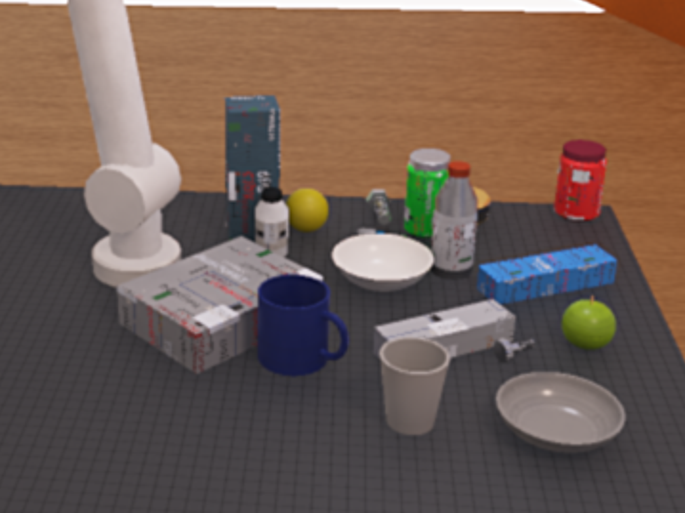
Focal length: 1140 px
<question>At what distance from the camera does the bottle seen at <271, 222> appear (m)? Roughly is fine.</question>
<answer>Approx. 1.6 metres.</answer>
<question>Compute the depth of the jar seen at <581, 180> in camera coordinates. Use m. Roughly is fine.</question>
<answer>Approx. 1.8 metres.</answer>
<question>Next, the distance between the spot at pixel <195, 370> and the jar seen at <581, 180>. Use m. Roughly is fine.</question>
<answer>Approx. 0.7 metres.</answer>
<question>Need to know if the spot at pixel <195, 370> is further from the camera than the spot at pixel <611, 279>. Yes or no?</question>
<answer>No.</answer>
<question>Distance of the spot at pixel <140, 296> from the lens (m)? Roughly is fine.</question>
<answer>Approx. 1.4 metres.</answer>
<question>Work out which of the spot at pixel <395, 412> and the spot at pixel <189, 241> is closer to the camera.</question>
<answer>The spot at pixel <395, 412>.</answer>
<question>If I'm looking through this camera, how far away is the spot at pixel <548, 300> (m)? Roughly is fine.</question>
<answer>Approx. 1.6 metres.</answer>
